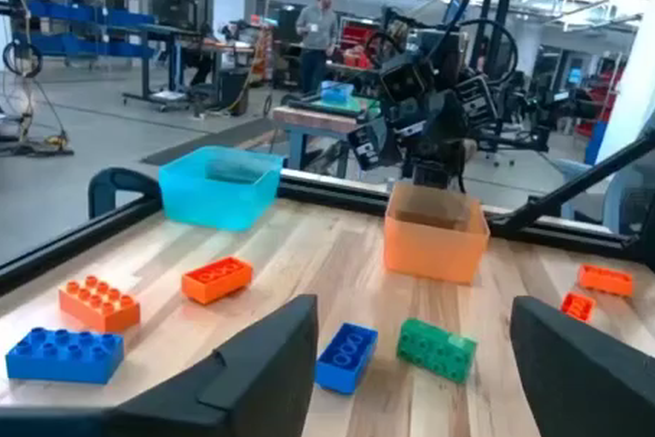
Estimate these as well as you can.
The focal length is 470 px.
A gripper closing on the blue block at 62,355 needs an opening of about 3.6 centimeters.
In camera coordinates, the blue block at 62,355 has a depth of 32.0 centimeters.
